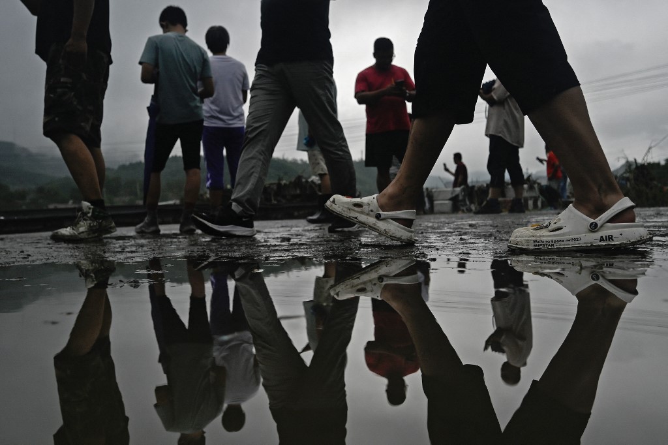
What's the camera depth reading for the person walking near (176, 110)?
Answer: 4.68 meters
What depth does the camera see the grey trousers near (274, 119) at?
Answer: 3.98 meters
Need to know the nearer one: the spot at (591, 151) or the black sneaker near (224, 223).
Answer: the spot at (591, 151)
the spot at (59, 33) or the spot at (566, 223) nearer to camera
Answer: the spot at (566, 223)
Camera distance of the spot at (449, 64)?
Answer: 2.91 meters
